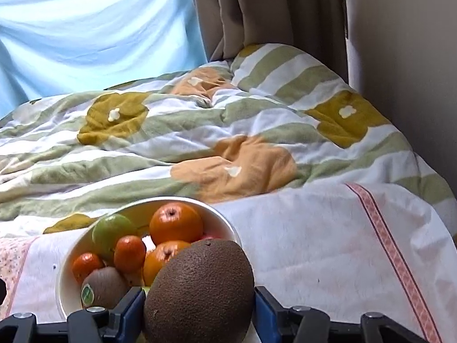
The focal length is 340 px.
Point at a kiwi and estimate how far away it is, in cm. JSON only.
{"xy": [199, 300], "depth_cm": 11.8}
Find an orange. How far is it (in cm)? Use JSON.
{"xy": [177, 221], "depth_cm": 34.9}
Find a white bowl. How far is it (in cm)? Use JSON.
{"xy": [140, 213], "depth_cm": 40.7}
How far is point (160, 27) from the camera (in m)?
1.340
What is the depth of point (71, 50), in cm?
136.6
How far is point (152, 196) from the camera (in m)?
0.738
